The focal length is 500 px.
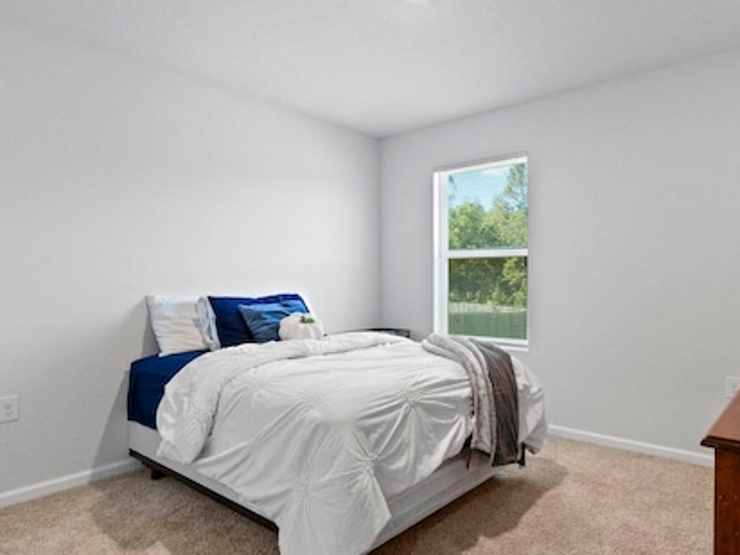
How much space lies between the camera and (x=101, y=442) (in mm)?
3068

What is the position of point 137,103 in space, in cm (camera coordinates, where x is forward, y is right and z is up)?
(320, -138, 106)

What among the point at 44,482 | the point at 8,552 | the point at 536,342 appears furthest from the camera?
the point at 536,342

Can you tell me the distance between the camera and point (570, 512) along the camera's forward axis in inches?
91.0

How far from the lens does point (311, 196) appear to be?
4.14 metres

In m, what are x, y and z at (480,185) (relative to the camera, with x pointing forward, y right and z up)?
(4.04, 0.92, 0.76)

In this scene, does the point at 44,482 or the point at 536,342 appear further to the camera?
the point at 536,342

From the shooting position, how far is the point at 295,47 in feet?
9.58

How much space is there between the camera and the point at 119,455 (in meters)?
3.13

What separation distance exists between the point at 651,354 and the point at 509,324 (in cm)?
110

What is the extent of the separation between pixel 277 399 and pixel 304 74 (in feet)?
7.20

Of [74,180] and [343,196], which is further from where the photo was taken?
[343,196]

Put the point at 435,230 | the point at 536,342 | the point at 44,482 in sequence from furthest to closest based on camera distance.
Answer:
the point at 435,230 > the point at 536,342 > the point at 44,482

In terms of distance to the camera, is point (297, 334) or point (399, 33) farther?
point (297, 334)

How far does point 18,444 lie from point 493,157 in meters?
3.42

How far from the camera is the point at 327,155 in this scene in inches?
168

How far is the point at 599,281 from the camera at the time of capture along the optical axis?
10.6 ft

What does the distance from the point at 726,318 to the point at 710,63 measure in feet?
4.96

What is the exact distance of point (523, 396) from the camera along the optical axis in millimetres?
2602

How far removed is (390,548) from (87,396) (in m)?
1.94

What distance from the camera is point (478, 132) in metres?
3.92

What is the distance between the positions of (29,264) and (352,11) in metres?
2.12

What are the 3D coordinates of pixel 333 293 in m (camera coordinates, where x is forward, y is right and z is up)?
(4.29, -0.28, -0.13)
